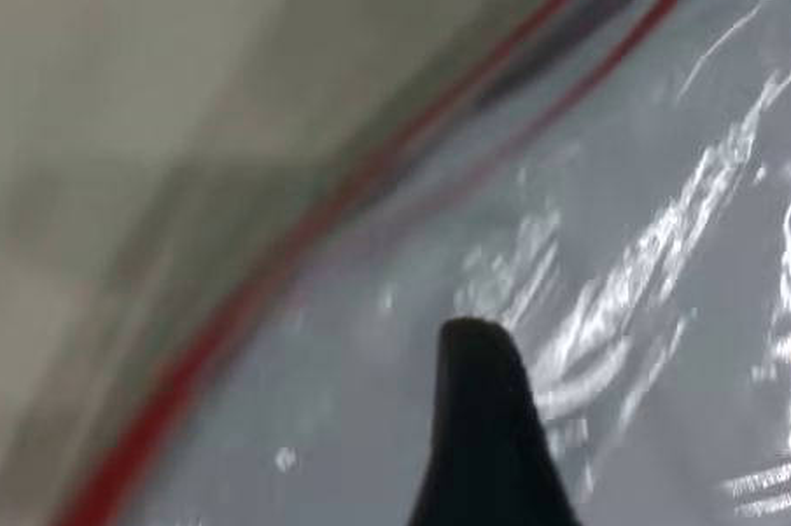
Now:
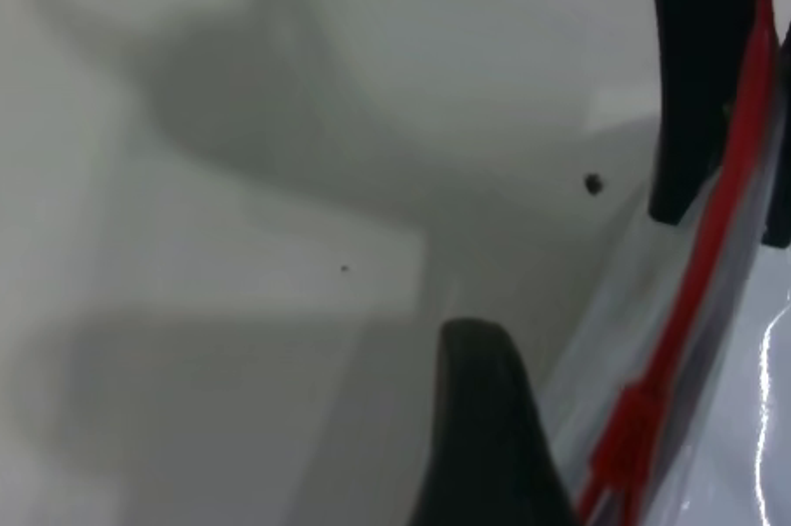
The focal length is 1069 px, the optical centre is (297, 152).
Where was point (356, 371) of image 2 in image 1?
[522, 48]
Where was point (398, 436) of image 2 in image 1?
[542, 101]
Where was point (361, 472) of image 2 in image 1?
[509, 119]
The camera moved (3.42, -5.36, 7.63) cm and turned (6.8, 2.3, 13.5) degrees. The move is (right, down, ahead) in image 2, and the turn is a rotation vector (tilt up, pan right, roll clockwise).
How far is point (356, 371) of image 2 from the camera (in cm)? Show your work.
In image 1: (522, 48)
Lens distortion: small
Without the rotation = (522, 48) rotated by (-6.8, -2.3, -13.5) degrees = (461, 130)
Parallax in y = 130 - 371 = -241 px
Pixels from centre = 130 - 152 = -22 px
Depth = (focal length × move down - pixels from centre × move ahead) / parallax = (1069 × (-5.36) - (-22) × 7.63) / (-241) = (-5729.84 - (-167.86)) / (-241) = -5561.98 / (-241) = 23.1 cm
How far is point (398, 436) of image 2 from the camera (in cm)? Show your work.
In image 1: (542, 101)
Lens distortion: small
Without the rotation = (542, 101) rotated by (-6.8, -2.3, -13.5) degrees = (494, 176)
Parallax in y = 176 - 436 = -260 px
Pixels from centre = 176 - 152 = 24 px
Depth = (focal length × move down - pixels from centre × move ahead) / parallax = (1069 × (-5.36) - 24 × 7.63) / (-260) = (-5729.84 - 183.12) / (-260) = -5912.96 / (-260) = 22.7 cm
